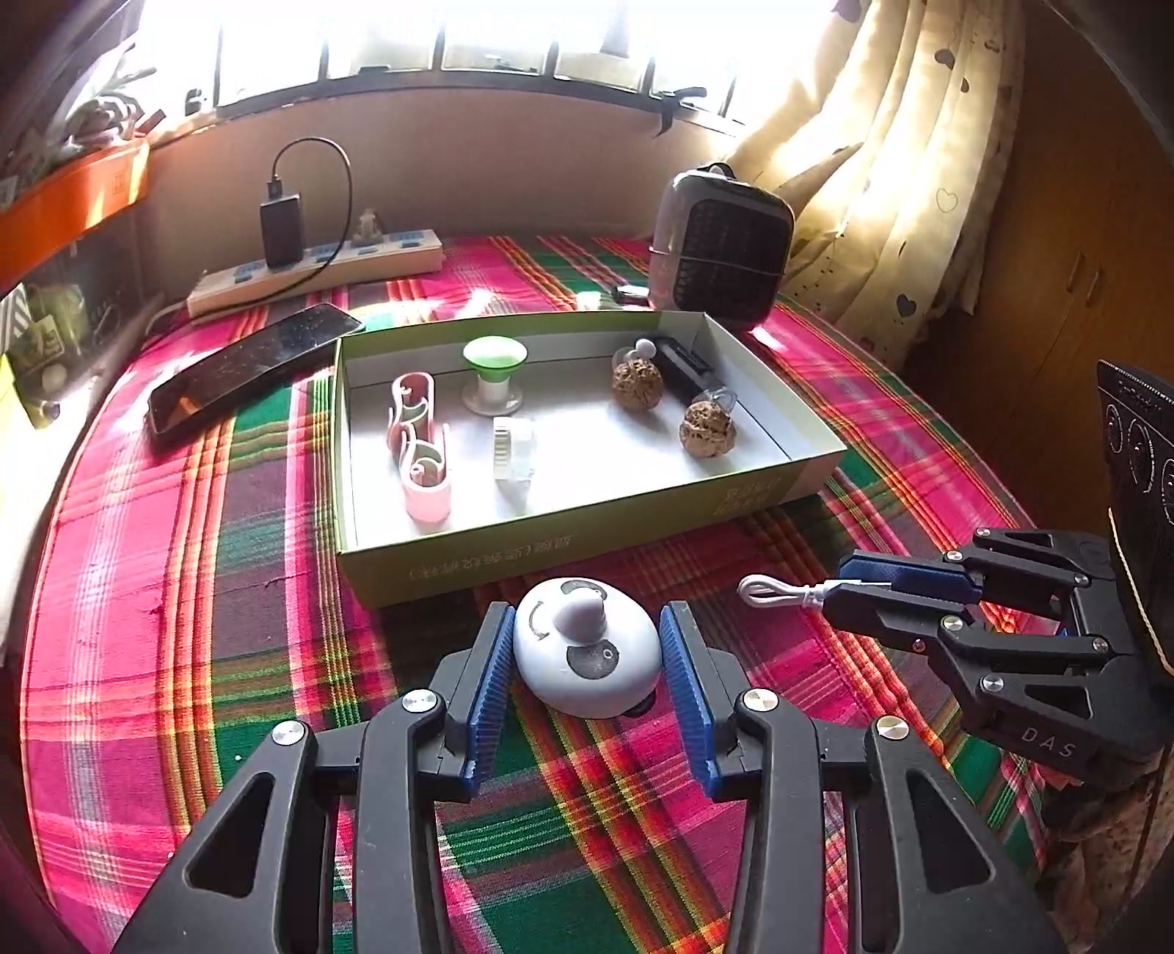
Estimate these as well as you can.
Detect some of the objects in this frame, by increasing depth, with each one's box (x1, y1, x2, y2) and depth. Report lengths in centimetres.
- pink plastic clip: [387, 372, 451, 523]; 19.2 cm
- black smartphone: [147, 304, 362, 446]; 20.0 cm
- green cardboard box: [331, 310, 845, 608]; 21.6 cm
- black power adapter: [260, 175, 305, 269]; 27.4 cm
- black speaker: [649, 163, 795, 329]; 30.3 cm
- white power strip: [186, 230, 444, 318]; 34.2 cm
- black smartphone: [612, 285, 649, 307]; 37.2 cm

